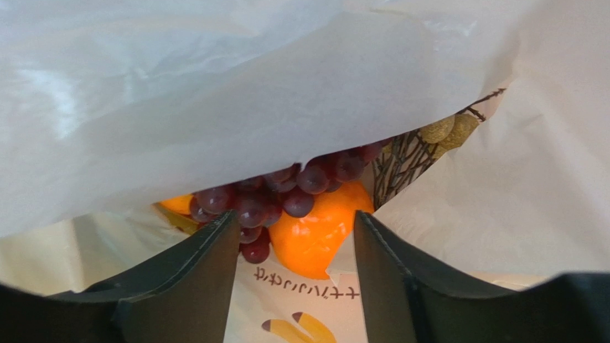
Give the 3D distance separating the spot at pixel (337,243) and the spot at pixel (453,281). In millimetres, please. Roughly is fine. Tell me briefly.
That's roughly 157 millimeters.

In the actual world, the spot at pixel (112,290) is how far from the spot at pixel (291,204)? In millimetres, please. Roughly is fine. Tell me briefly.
roughly 145 millimeters

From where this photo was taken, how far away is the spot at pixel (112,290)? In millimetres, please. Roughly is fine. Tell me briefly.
67 millimeters, roughly.

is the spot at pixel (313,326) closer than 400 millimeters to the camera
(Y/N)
Y.

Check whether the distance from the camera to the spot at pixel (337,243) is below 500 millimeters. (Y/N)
Y.

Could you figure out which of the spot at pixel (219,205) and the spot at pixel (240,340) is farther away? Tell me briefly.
That's the spot at pixel (240,340).

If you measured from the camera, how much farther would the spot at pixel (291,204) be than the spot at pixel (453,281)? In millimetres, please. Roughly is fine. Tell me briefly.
My estimate is 134 millimeters.

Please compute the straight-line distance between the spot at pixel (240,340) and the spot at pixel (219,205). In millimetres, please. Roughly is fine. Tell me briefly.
Roughly 111 millimeters.

